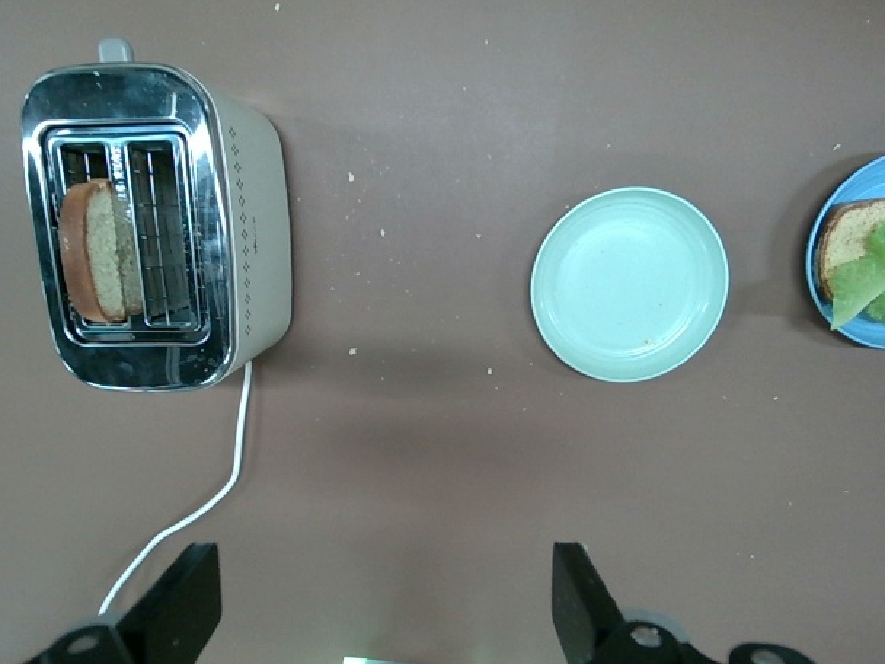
Q: Is the bread slice at <96, 236> left or right of the robot hand?
A. right B. left
A: B
Q: how do i move the hand so it points straight at the toaster at <191, 160>, left/right and up/down
A. right by 16.1 centimeters and up by 17.2 centimeters B. left by 16.1 centimeters and up by 17.2 centimeters C. right by 16.1 centimeters and down by 17.2 centimeters D. left by 16.1 centimeters and down by 17.2 centimeters
A: B
Q: What is the up/down distance the TCP must travel in the tool frame to align with the bread slice at <96, 236>?
A. up by 11.5 centimeters B. down by 11.5 centimeters
A: A
